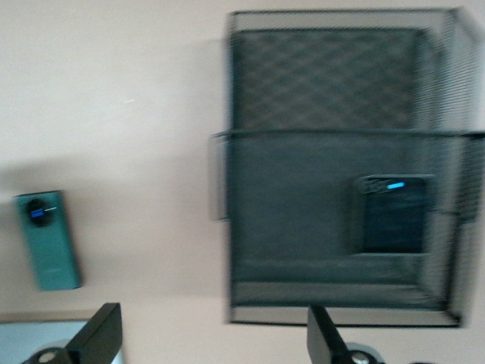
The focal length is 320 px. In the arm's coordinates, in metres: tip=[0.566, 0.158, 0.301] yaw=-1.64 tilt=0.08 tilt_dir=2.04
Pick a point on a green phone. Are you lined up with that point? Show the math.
Green phone: pixel (48, 240)
Where the gripper would land: (238, 225)
Gap right in the image: about -0.295 m
Gap up in the image: about -0.051 m
Image right, in the arm's axes = (cos(yaw), sin(yaw)) = (cos(-1.64), sin(-1.64)) = (-0.069, -0.998)
Image up, in the arm's axes = (-sin(yaw), cos(yaw)) = (0.998, -0.069)
Move = gap right * image right + gap up * image up = -0.295 * (-0.069, -0.998) + (-0.051) * (0.998, -0.069) = (-0.031, 0.298) m
Target = tip + move = (0.566, 0.158) + (-0.031, 0.298) = (0.535, 0.456) m
Distance to move = sqrt((-0.031)^2 + 0.298^2) = 0.300 m
Lined up (within 0.02 m)? 0.300 >= 0.02, so no
